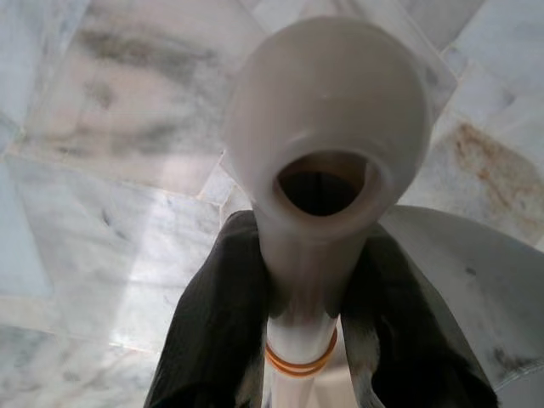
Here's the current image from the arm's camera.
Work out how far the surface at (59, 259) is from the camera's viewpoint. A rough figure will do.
around 0.63 m

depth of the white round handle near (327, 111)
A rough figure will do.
around 0.06 m

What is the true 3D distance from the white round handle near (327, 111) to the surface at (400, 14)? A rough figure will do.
around 0.69 m

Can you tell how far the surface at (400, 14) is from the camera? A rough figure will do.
around 0.63 m

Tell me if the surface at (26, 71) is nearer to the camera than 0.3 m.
no

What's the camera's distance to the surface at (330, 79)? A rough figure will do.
around 0.06 m

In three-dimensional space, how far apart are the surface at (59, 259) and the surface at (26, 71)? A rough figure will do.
around 0.33 m

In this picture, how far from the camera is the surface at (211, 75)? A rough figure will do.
around 0.63 m

